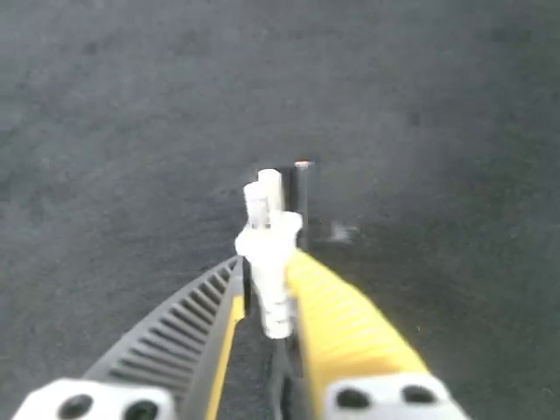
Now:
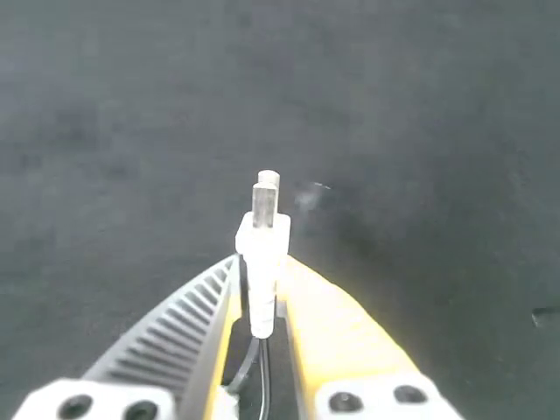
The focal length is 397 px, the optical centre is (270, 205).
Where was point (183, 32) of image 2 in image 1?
out of view
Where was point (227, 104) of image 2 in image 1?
[206, 57]
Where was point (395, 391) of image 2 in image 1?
on the gripper
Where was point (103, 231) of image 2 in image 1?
[21, 269]
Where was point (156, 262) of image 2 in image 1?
[109, 311]
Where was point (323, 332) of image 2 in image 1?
moved
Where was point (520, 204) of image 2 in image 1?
out of view
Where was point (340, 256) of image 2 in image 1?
[402, 308]
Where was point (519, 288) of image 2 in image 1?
out of view
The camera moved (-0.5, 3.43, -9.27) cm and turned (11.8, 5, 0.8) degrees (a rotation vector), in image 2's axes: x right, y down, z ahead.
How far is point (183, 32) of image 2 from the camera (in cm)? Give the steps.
In image 1: out of view, so can't triangulate
Depth by eye ≈ 19.2 cm
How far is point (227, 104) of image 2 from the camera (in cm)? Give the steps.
In image 1: (206, 57)
Lens distortion: small
Corrected for the turn = (206, 57) rotated by (-11.8, -5, -0.8) degrees = (173, 144)
Parallax in x = 173 − 227 = -54 px
Pixels from centre = 173 − 270 = -97 px
Depth = (focal length × move right − pixels from centre × move ahead) / parallax = (397 × (-0.5) − (-97) × (-9.27)) / (-54) = (-198.5 − 899.19) / (-54) = -1097.69 / (-54) = 20.3 cm
